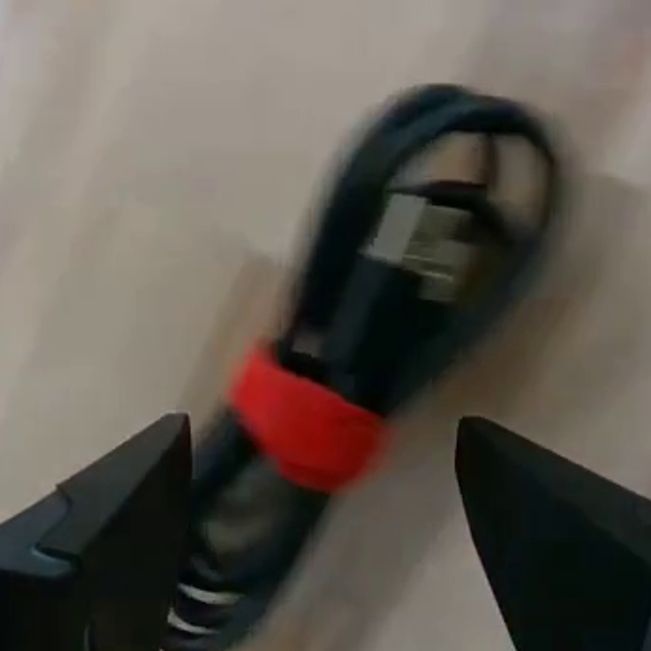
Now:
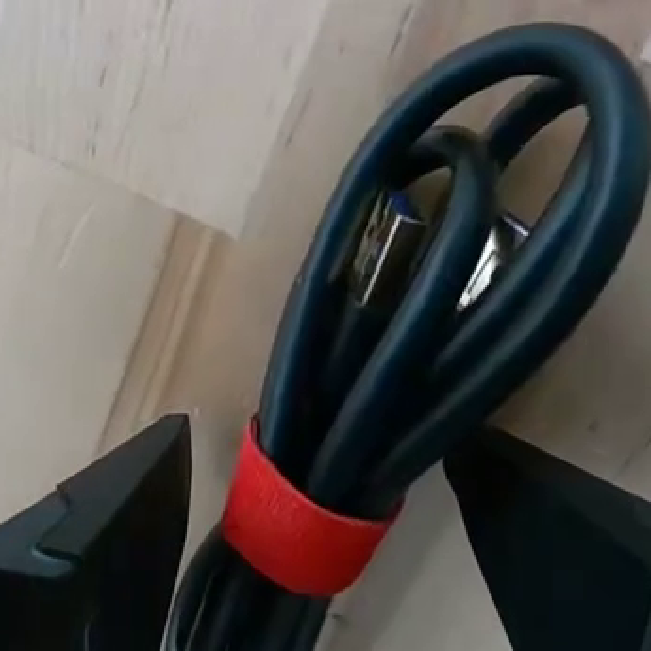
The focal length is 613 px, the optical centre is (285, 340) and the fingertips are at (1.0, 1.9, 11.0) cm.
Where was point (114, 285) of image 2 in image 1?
[195, 301]
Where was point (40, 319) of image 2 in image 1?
[131, 325]
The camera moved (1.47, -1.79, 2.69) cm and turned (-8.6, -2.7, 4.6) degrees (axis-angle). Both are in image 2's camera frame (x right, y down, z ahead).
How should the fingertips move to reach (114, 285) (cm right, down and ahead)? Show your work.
In image 1: (195, 301)
Lens distortion: small
Without the rotation = (195, 301) rotated by (8.6, 2.7, -4.6) degrees = (216, 214)
Disparity in x = 216 − 114 = 102 px
Pixels from centre = 216 − 285 = -69 px
Depth = (focal length × move right − pixels from centre × move ahead) / disparity = (613 × 1.47 − (-69) × 2.69) / 102 = (901.11 − (-185.61)) / 102 = 1086.72 / 102 = 10.7 cm
Right of the camera = (x − centre x) × depth / focal length = (114 − 285) × 10.7 / 613 = -3.0 cm
Down from the camera = (y − centre y) × depth / focal length = (285 − 340) × 10.7 / 613 = -1.0 cm
Offset = (right, down, depth) − fingertips = (-3.0, -1.0, 10.7) − (1.0, 1.9, 11.0) = (-4.0, -2.9, -0.3) cm
Between the fingers? no
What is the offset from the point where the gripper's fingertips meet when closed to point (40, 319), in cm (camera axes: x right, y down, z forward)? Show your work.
In image 1: (131, 325)
Lens distortion: small
Without the rotation = (131, 325) rotated by (8.6, 2.7, -4.6) degrees = (155, 244)
Disparity in x = 155 − 40 = 115 px
Pixels from centre = 155 − 285 = -130 px
Depth = (focal length × move right − pixels from centre × move ahead) / disparity = (613 × 1.47 − (-130) × 2.69) / 115 = (901.11 − (-349.7)) / 115 = 1250.81 / 115 = 10.9 cm
Right of the camera = (x − centre x) × depth / focal length = (40 − 285) × 10.9 / 613 = -4.4 cm
Down from the camera = (y − centre y) × depth / focal length = (319 − 340) × 10.9 / 613 = -0.4 cm
Offset = (right, down, depth) − fingertips = (-4.4, -0.4, 10.9) − (1.0, 1.9, 11.0) = (-5.4, -2.3, -0.1) cm
Between the fingers? no
